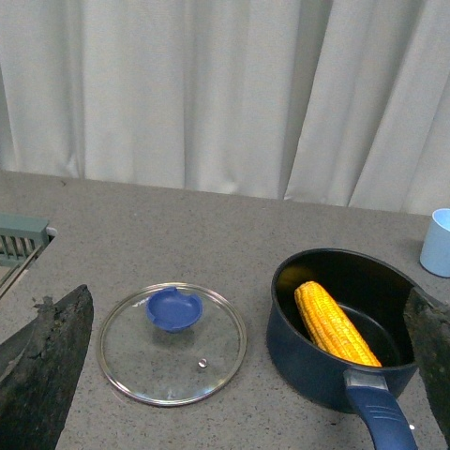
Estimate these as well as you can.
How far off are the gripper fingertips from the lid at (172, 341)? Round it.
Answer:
0.35 m
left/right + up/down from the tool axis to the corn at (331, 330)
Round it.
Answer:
0.11 m to the right, 0.21 m down
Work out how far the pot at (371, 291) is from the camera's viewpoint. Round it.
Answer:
0.45 m
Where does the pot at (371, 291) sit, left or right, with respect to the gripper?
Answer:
right
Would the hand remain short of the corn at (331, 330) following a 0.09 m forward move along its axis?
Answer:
yes
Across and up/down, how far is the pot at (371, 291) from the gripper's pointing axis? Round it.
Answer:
0.18 m to the right, 0.22 m down
